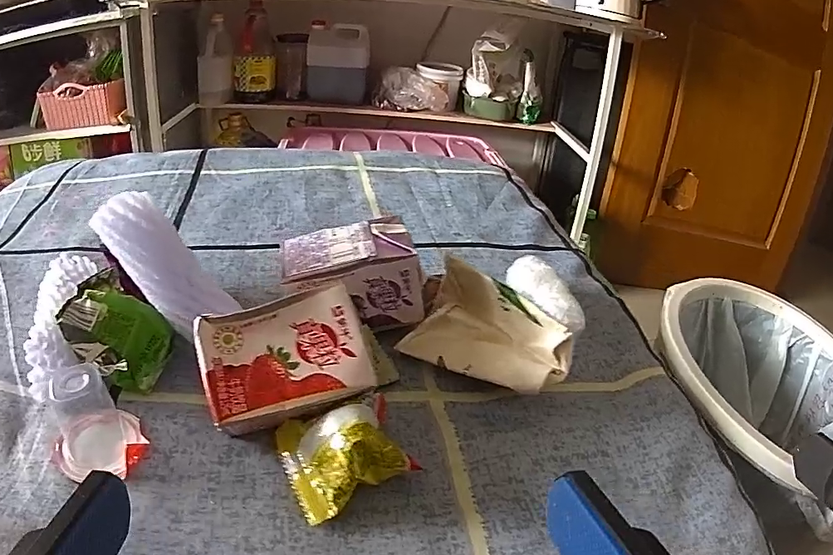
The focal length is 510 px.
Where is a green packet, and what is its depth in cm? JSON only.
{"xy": [119, 331], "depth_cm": 24.4}
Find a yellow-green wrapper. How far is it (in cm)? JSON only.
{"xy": [346, 469], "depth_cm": 19.6}
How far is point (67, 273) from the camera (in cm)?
28.5
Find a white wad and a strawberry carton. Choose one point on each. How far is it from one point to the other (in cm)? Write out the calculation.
White wad: pixel (546, 287), depth ≈ 30.5 cm
Strawberry carton: pixel (283, 365), depth ≈ 21.7 cm
Difference in the image plane ≈ 16.0 cm
Depth difference = 30.5 - 21.7 = 8.8 cm
Straight-line distance = √(difference in the image plane² + depth difference²) = √(16.0² + 8.8²) = 18.3 cm
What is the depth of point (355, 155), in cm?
52.7
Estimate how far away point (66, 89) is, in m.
0.940
